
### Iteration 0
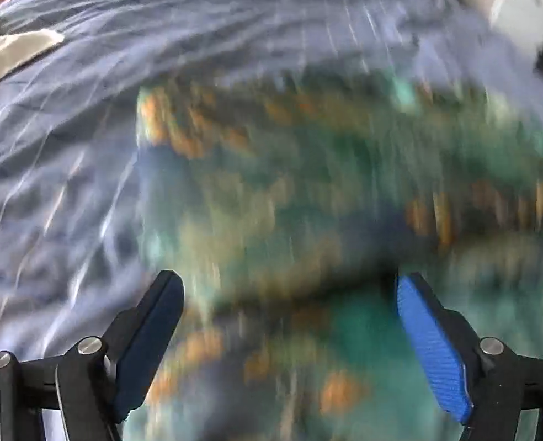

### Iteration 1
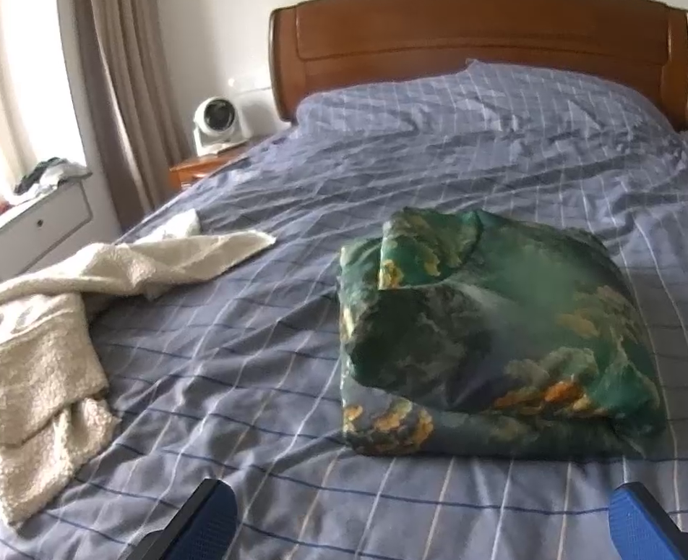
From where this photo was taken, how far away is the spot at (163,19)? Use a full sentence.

The estimated depth of the spot at (163,19) from the camera is 1958 millimeters.

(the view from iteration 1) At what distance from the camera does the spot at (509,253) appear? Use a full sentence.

Along the camera's viewing axis, the spot at (509,253) is 389 millimeters out.

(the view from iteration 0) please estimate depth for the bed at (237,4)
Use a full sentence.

The bed at (237,4) is at a depth of 557 millimeters.

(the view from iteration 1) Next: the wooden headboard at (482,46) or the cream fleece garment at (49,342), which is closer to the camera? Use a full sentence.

The wooden headboard at (482,46) and the cream fleece garment at (49,342) differ in depth, and the closer of them is the cream fleece garment.

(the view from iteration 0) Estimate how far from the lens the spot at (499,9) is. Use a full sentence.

The depth of the spot at (499,9) is 1094 millimeters.

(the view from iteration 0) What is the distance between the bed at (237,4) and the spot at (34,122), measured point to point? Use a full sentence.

The direct distance between the bed at (237,4) and the spot at (34,122) works out to 457 millimeters.

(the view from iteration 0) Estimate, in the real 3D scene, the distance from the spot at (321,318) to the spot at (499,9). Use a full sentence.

The spot at (499,9) lies at a distance from the spot at (321,318) of about 1706 millimeters.

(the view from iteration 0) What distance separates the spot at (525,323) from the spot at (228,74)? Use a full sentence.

The direct distance between the spot at (525,323) and the spot at (228,74) works out to 392 millimeters.

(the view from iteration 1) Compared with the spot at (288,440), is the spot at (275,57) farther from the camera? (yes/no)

Yes.

